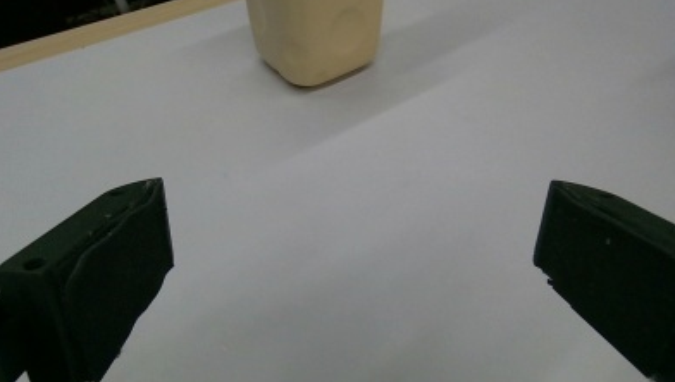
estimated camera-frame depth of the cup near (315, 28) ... 24.5 cm.
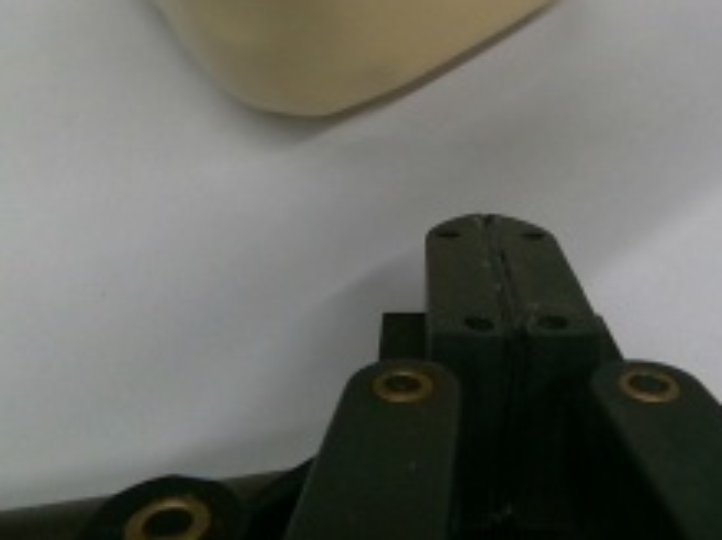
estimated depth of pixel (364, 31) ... 10.9 cm.
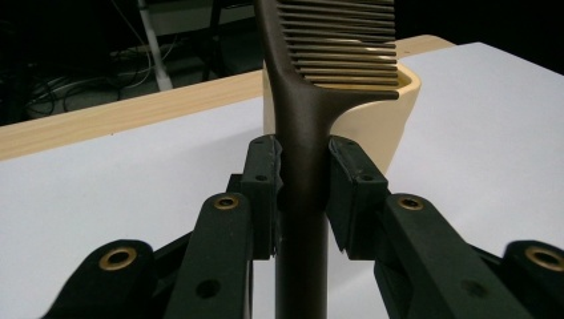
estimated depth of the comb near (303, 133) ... 9.9 cm.
